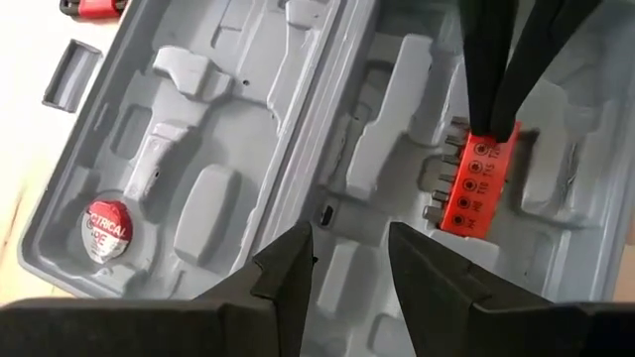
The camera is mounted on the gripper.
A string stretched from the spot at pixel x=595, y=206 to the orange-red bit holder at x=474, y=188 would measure 44mm.
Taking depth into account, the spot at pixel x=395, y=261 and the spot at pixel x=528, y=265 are 69mm apart.
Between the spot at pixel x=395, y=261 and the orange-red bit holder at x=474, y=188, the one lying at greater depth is the orange-red bit holder at x=474, y=188.
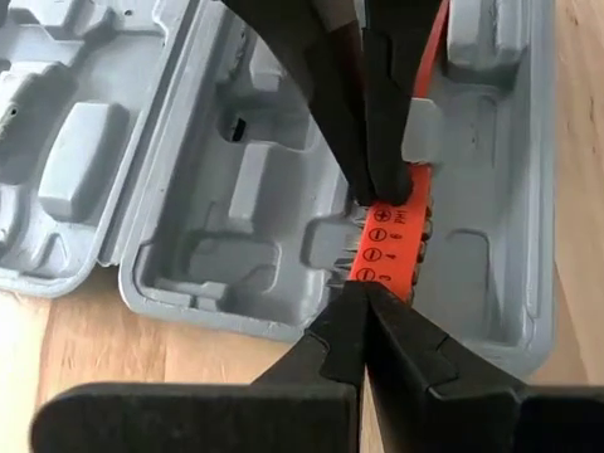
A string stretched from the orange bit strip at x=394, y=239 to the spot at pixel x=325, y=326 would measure 43mm.
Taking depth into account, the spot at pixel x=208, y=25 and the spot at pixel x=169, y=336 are 115mm apart.
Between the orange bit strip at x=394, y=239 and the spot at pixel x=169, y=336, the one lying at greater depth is the spot at pixel x=169, y=336.
